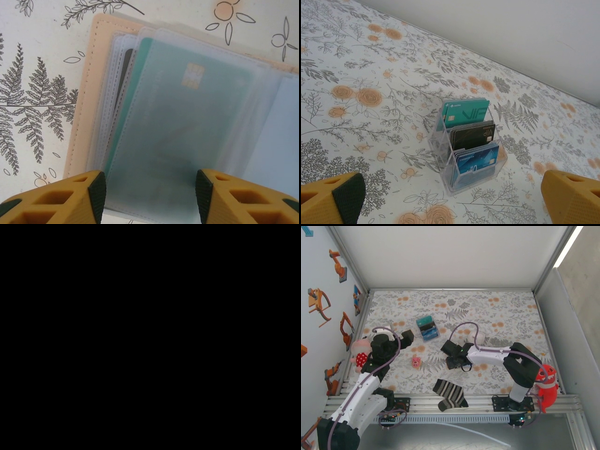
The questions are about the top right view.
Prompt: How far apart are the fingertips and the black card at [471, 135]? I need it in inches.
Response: That's about 7.8 inches.

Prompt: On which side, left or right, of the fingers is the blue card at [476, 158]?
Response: Right, no doubt.

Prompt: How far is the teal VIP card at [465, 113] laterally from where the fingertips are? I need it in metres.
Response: My estimate is 0.024 metres right.

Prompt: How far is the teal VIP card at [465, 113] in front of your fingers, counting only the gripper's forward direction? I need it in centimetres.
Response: It's 20.1 centimetres.

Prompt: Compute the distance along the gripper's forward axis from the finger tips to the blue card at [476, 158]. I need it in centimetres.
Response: Estimated 15.5 centimetres.

